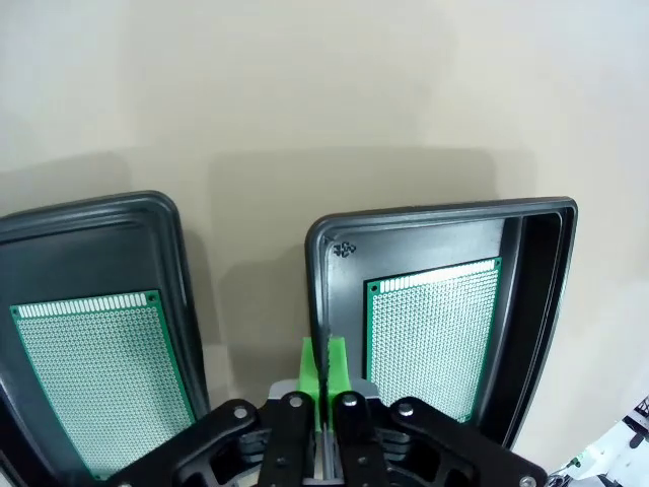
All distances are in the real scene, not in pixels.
Euclidean pixel [166, 396]–pixel [560, 443] - 41.3 cm
closer: pixel [91, 263] or pixel [560, 443] - pixel [91, 263]
pixel [426, 195] camera depth - 16.9 cm
pixel [166, 396] depth value - 15.7 cm
